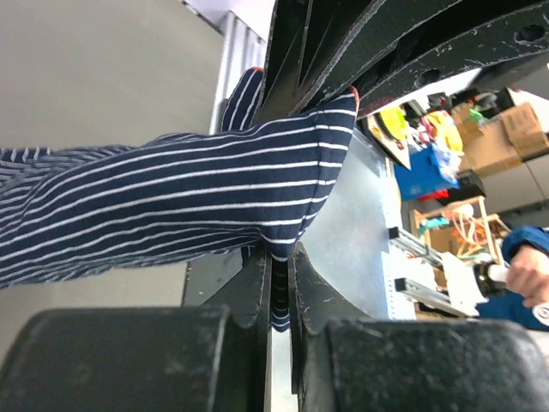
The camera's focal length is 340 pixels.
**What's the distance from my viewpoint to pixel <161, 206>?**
Approx. 0.120 m

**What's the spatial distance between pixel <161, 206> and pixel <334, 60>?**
Approx. 0.081 m

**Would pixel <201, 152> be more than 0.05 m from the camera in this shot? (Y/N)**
Y

